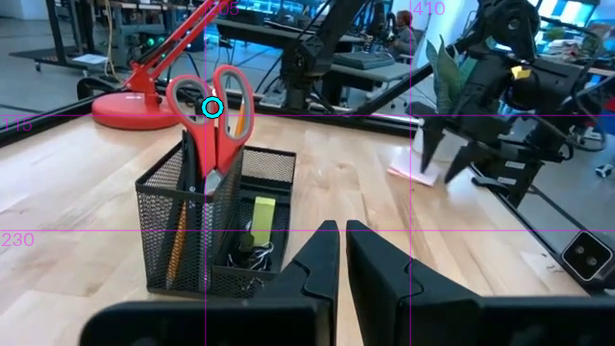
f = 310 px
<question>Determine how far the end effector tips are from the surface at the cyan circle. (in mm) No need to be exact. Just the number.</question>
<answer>197</answer>
